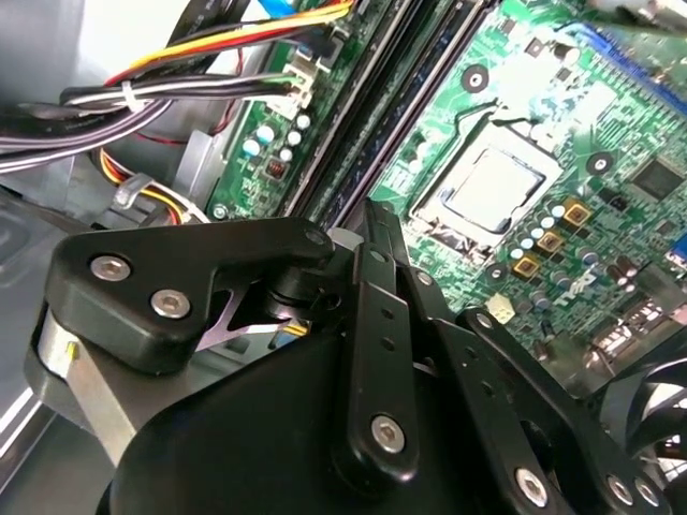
**Question:** Give me the difference in range between pixel (684, 312) and pixel (615, 68), the first being farther. Give it in centimetres.
**Answer:** 3.0 centimetres farther.

**Question:** How far from the camera would you say pixel (273, 282) is? Give it in centimetres.
**Answer:** It's about 10.8 centimetres away.

**Question:** Measure the straight-line distance from pixel (615, 68) to pixel (381, 433). Give it in centimetres.
**Answer:** They're about 19.1 centimetres apart.

**Question:** Can you tell how far pixel (644, 195) is from the camera? Give it in centimetres.
**Answer:** Estimated at 20.9 centimetres.

**Question:** need distance pixel (644, 195) to pixel (170, 148)
Give it in centimetres.
**Answer:** Approximately 24.2 centimetres.

**Question:** How far off is pixel (170, 148) from whoever took this picture? Give it in centimetres.
**Answer:** Around 22.1 centimetres.

**Question:** Does pixel (229, 348) sit beyond the 12 centimetres mark from the camera?
**Answer:** Yes

